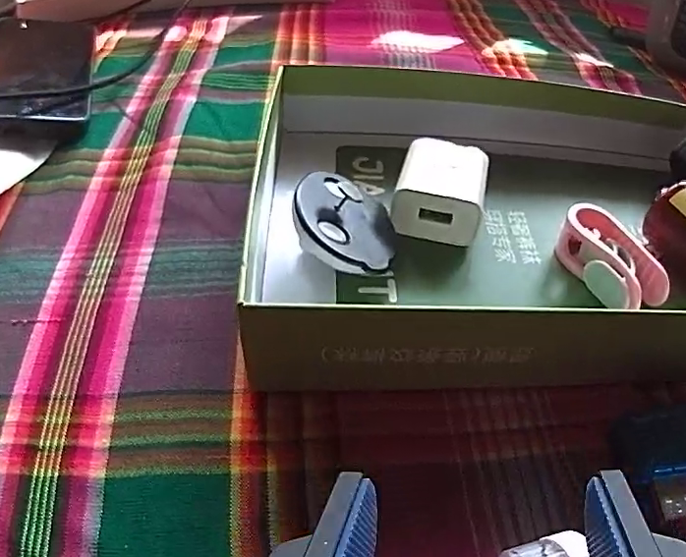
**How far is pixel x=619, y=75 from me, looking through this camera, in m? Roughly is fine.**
approx. 0.36 meters

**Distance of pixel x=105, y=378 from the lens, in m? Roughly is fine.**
approx. 0.18 meters

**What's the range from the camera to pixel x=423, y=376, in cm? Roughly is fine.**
approx. 17 centimeters

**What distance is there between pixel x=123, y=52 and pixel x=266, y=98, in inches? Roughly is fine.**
approx. 5 inches

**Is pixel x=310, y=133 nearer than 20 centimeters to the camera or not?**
no

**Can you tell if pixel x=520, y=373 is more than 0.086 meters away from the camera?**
yes

